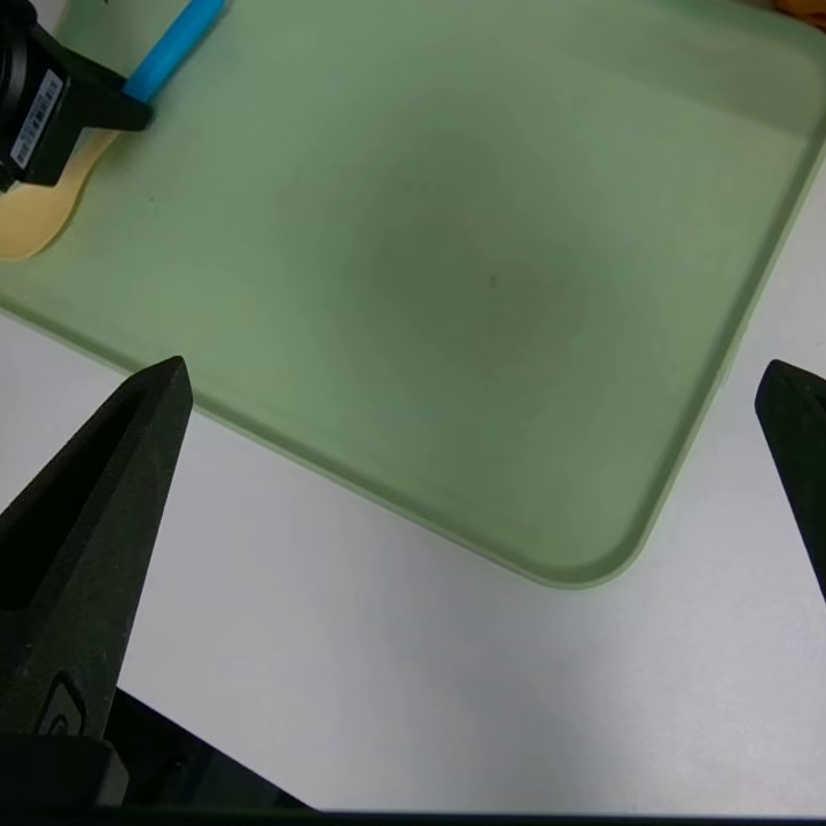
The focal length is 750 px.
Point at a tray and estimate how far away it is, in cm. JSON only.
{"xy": [439, 213], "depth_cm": 35.3}
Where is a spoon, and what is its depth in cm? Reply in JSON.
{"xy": [26, 216], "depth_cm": 39.2}
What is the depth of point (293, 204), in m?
0.368
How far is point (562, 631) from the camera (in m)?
0.326
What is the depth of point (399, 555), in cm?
34.4
